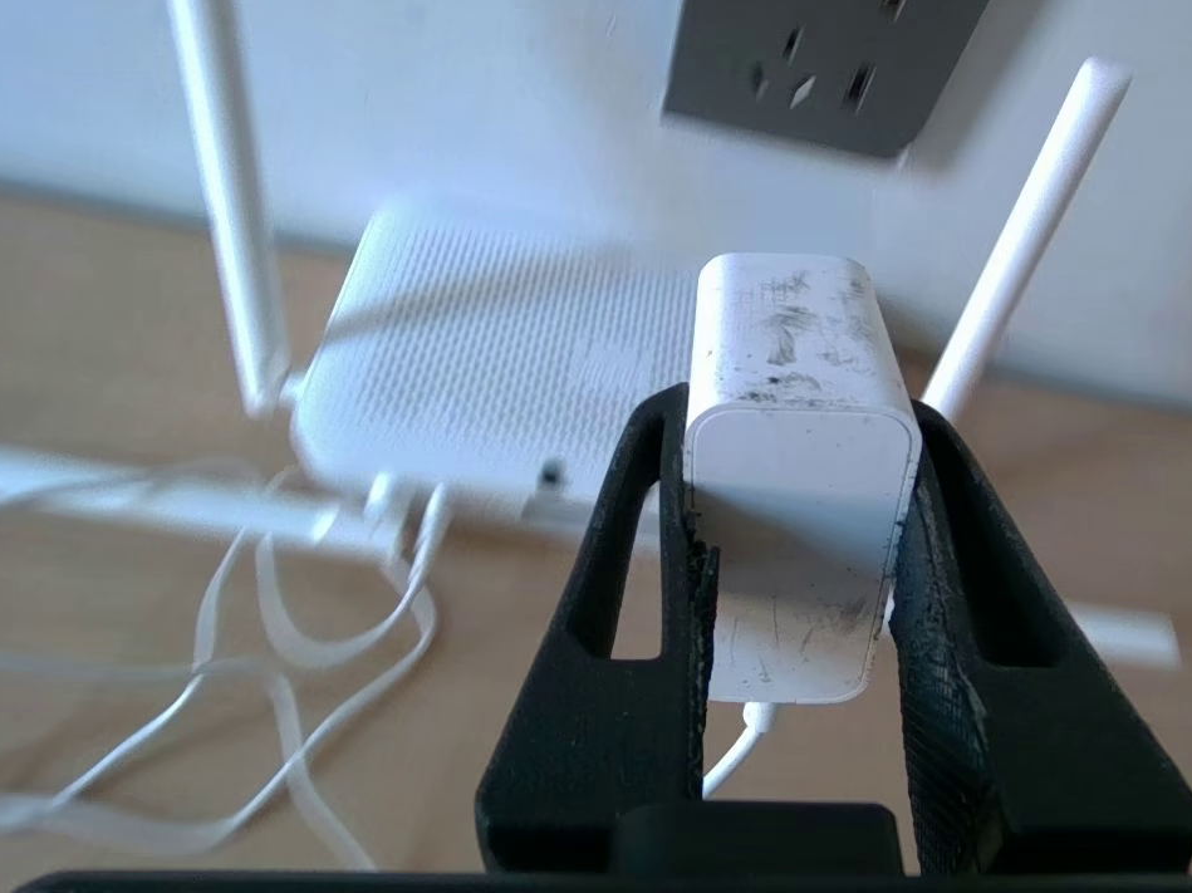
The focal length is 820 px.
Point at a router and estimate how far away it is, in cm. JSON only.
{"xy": [490, 366], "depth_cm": 30.2}
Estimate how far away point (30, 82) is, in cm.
29.4
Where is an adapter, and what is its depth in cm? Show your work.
Position in the image: (793, 492)
Edges: (686, 479), (915, 479)
Size in the image = 915 - 686 = 229 px
Actual size: about 2.9 cm
Distance = focal length * actual size / size in the image = 820 * 2.9 / 229 = 10.4 cm
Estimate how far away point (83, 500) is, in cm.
28.9
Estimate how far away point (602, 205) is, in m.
0.325
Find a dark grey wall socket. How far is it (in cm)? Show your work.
Position in the image: (823, 64)
Edges: (668, 75), (951, 75)
Size in the image = 951 - 668 = 283 px
Actual size: about 9.2 cm
Distance = focal length * actual size / size in the image = 820 * 9.2 / 283 = 26.7 cm
